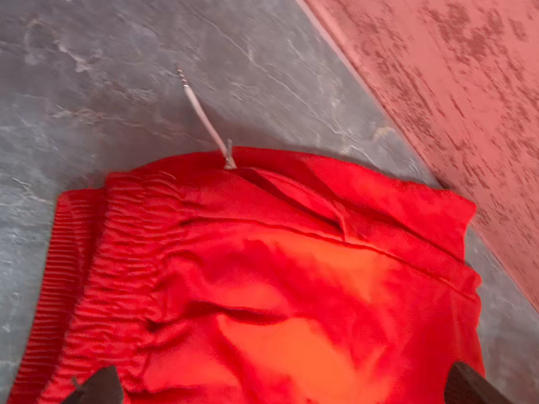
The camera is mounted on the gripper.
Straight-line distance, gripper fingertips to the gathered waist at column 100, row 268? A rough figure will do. about 12 centimeters
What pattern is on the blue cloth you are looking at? The cloth is red, not blue, and plain
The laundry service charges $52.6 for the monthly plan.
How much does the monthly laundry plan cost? $52.6
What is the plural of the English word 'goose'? Geese
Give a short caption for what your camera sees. Red garment on a grey surface
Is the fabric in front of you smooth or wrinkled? Wrinkled and bunched up
